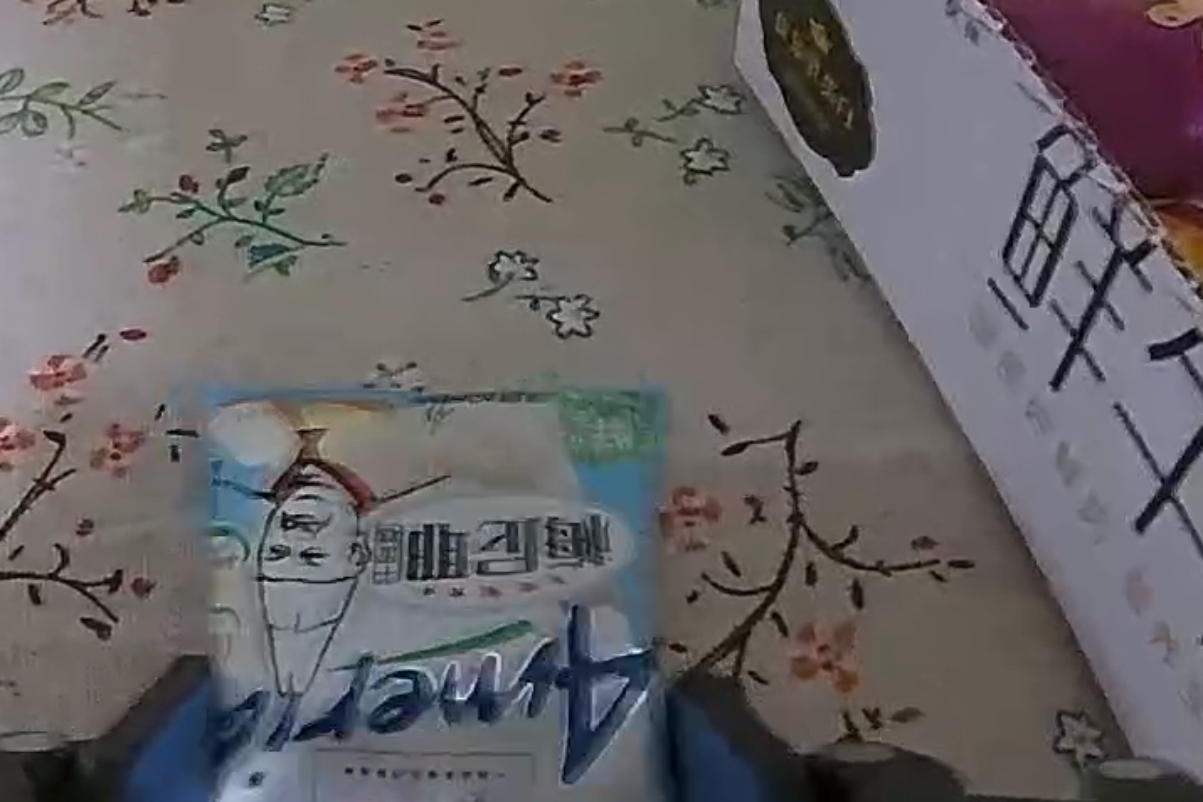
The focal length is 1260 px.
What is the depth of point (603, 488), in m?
0.134
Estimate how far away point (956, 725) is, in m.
0.160
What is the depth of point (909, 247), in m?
0.182
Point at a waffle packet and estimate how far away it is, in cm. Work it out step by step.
Pixel: (436, 742)
Opposite edges: (214, 663), (657, 663)
Size in the image = 657 - 214 = 443 px
Actual size: about 4.8 cm
Depth = focal length * actual size / size in the image = 1260 * 4.8 / 443 = 13.7 cm
